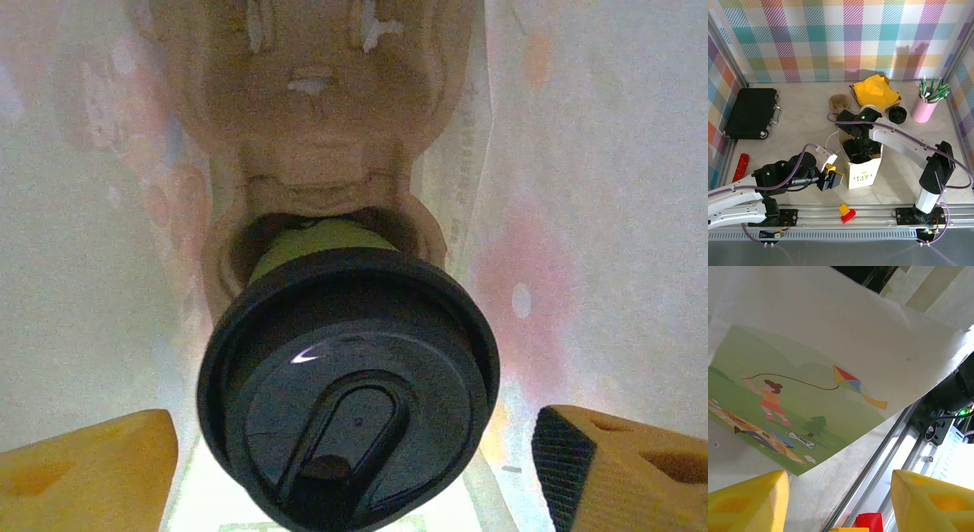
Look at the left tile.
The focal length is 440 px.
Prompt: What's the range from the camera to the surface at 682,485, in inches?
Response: Approximately 2.4 in.

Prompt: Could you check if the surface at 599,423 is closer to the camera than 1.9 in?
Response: Nope.

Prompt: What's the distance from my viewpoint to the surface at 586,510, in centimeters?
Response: Approximately 7.5 cm.

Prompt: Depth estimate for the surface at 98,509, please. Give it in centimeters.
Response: Approximately 6.7 cm.

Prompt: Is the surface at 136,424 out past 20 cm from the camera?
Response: Nope.

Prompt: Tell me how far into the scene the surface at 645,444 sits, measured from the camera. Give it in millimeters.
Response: Approximately 72 mm.

